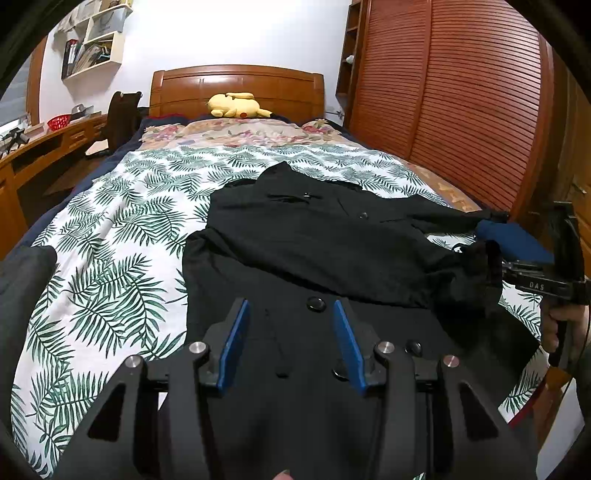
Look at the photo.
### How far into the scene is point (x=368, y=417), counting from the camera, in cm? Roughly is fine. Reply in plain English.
That's 15cm.

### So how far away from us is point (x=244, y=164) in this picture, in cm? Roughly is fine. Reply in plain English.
Point (x=244, y=164) sits about 73cm away.

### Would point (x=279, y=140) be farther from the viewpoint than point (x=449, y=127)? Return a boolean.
True

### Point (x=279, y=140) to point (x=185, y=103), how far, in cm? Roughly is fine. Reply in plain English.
Roughly 93cm.

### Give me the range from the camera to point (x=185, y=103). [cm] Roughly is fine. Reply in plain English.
It's roughly 134cm from the lens.

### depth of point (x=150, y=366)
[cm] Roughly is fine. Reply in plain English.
Maybe 6cm.

